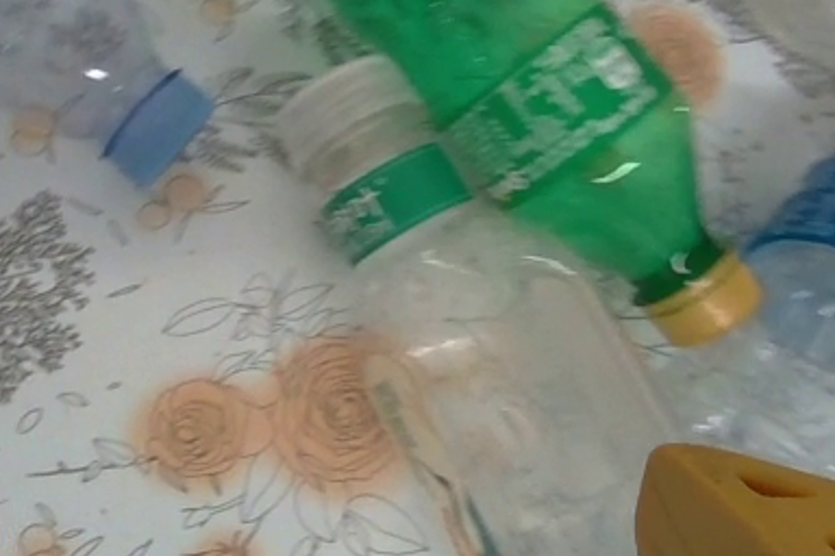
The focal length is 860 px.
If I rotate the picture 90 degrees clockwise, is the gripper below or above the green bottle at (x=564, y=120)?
above
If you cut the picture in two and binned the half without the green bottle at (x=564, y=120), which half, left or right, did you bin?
left
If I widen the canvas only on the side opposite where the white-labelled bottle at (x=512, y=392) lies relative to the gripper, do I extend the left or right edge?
left
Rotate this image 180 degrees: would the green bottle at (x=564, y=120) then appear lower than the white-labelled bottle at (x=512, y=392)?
yes
